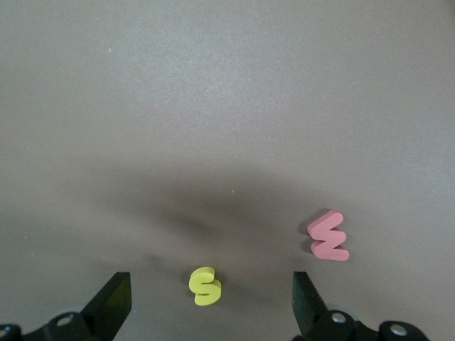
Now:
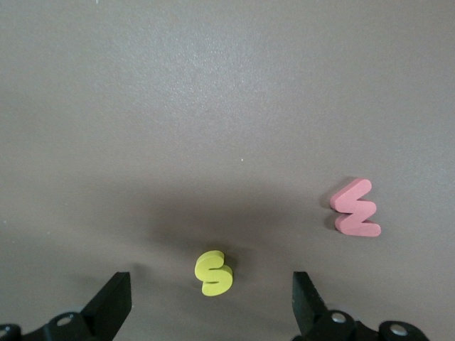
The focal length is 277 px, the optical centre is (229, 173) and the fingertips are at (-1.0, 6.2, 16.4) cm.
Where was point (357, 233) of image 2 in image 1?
[328, 257]
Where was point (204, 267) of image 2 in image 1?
[197, 282]
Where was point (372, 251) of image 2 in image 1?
[341, 272]
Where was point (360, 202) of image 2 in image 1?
[333, 231]
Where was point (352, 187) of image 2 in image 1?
[326, 219]
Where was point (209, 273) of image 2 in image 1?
[201, 286]
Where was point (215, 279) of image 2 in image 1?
[206, 292]
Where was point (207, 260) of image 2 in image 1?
[200, 276]
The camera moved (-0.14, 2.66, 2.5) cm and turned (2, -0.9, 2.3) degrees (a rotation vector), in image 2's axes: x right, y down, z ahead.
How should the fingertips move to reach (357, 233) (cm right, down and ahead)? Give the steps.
Same point in image 1: (328, 257)
Lens distortion: small
Without the rotation = (328, 257) rotated by (-2, 0.9, -2.3) degrees = (338, 264)
Parallax in y = 264 - 233 = 31 px
Pixels from centre = 264 - 173 = 91 px
Depth = (focal length × move down - pixels from centre × move ahead) / parallax = (277 × 2.66 - 91 × 2.5) / 31 = (736.82 - 227.5) / 31 = 509.32 / 31 = 16.4 cm
Right of the camera = (x - centre x) × depth / focal length = (357 - 229) × 16.4 / 277 = 7.6 cm
Down from the camera = (y - centre y) × depth / focal length = (233 - 173) × 16.4 / 277 = 3.6 cm
Offset = (right, down, depth) - fingertips = (7.6, 3.6, 16.4) - (-1.0, 6.2, 16.4) = (8.6, -2.6, 0.0) cm
Between the fingers? no
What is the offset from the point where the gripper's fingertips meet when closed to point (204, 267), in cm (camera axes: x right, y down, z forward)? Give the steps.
Same point in image 1: (197, 282)
Lens distortion: small
Without the rotation = (197, 282) rotated by (-2, 0.9, -2.3) degrees = (206, 294)
Parallax in y = 294 - 267 = 27 px
Pixels from centre = 294 - 173 = 121 px
Depth = (focal length × move down - pixels from centre × move ahead) / parallax = (277 × 2.66 - 121 × 2.5) / 27 = (736.82 - 302.5) / 27 = 434.32 / 27 = 16.1 cm
Right of the camera = (x - centre x) × depth / focal length = (204 - 229) × 16.1 / 277 = -1.5 cm
Down from the camera = (y - centre y) × depth / focal length = (267 - 173) × 16.1 / 277 = 5.5 cm
Offset = (right, down, depth) - fingertips = (-1.5, 5.5, 16.1) - (-1.0, 6.2, 16.4) = (-0.5, -0.7, -0.3) cm
Between the fingers? yes
